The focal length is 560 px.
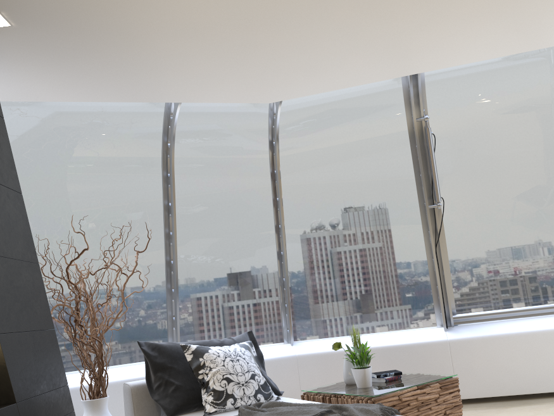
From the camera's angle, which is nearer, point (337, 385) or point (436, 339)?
point (337, 385)

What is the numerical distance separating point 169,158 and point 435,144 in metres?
2.74

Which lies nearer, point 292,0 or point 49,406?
point 292,0

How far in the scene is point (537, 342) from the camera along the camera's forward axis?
5.33m

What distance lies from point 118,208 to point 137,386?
6.53 feet

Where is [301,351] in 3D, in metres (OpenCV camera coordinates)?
(0.26, 1.51, 5.89)

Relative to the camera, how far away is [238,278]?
6.13m

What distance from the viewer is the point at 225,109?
5.65m

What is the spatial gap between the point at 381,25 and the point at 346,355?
2.67 metres

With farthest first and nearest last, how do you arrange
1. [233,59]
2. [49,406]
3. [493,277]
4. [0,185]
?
[493,277] → [233,59] → [49,406] → [0,185]

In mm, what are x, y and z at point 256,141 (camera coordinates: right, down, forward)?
(-216, -709, 6009)

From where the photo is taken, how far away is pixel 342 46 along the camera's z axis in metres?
4.04

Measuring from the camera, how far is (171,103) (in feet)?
17.7

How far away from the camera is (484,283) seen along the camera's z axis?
5905 millimetres

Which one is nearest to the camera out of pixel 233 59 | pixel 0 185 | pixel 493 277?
pixel 0 185

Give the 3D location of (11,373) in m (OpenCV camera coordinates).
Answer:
(-1.51, 0.94, 3.17)

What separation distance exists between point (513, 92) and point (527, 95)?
5.3 inches

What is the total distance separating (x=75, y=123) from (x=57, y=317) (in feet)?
6.27

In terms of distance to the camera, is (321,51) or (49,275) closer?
(321,51)

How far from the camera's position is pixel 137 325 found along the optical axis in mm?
5796

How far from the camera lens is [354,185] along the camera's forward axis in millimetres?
6024

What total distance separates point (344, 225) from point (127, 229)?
2.28m

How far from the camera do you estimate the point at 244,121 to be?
5833mm
